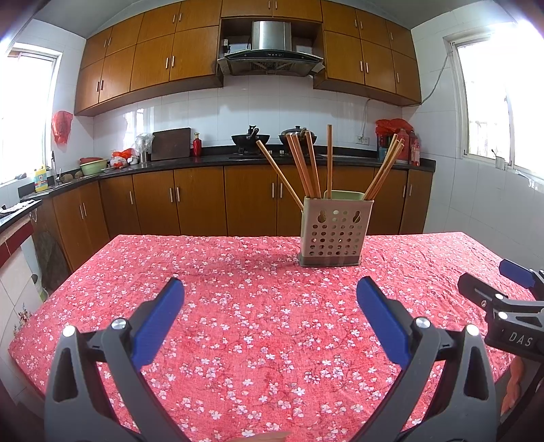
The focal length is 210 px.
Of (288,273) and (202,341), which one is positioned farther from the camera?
(288,273)

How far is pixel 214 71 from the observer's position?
4.186 ft

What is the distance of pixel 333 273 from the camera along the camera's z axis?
37.2 centimetres

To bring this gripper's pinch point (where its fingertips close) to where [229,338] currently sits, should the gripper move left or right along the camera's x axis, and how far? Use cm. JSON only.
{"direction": "left", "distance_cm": 5.3}

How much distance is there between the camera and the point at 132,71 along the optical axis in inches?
44.99

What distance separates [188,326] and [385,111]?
2.464 metres

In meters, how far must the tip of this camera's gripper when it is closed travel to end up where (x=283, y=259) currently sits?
0.296

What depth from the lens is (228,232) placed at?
1525 mm

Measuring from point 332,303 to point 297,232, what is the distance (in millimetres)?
1295

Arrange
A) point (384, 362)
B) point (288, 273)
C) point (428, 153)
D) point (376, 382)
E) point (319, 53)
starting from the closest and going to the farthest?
point (376, 382) → point (384, 362) → point (288, 273) → point (319, 53) → point (428, 153)

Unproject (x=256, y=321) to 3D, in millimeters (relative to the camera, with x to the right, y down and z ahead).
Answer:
(-20, 136, 263)

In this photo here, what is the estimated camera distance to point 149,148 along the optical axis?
166.6 cm

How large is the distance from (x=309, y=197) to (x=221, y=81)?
1.745 meters

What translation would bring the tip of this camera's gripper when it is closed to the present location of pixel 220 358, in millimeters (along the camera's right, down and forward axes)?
(-59, 124, 70)

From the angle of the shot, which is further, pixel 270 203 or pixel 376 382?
pixel 270 203

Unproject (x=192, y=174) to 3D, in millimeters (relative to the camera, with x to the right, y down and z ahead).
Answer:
(-540, -326, 1349)

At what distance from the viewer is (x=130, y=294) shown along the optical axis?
28.3 centimetres

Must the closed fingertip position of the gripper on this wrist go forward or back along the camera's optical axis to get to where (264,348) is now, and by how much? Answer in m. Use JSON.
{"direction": "forward", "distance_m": 0.088}

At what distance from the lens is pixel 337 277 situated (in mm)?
360

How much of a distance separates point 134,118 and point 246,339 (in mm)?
2295

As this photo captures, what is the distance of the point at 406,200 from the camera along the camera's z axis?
1.563 metres

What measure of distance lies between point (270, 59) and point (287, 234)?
4.520ft

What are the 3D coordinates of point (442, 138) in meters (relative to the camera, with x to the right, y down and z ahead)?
(1.559, -0.756, 1.310)

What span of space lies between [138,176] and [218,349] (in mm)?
1506

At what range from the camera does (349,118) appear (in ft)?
5.949

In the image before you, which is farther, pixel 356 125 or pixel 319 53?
pixel 356 125

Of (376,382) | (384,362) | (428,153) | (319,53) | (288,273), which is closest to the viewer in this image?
(376,382)
